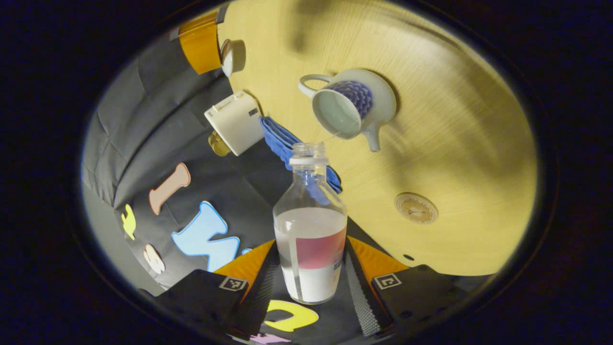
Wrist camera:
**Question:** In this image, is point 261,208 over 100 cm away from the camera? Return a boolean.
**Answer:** False

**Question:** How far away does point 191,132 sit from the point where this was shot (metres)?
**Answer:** 0.467 m

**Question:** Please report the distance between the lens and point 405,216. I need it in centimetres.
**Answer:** 28.0 cm

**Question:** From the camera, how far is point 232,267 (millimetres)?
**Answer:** 80 mm

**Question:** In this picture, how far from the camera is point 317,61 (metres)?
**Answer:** 0.159 m

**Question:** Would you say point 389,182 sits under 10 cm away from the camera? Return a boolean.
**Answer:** False

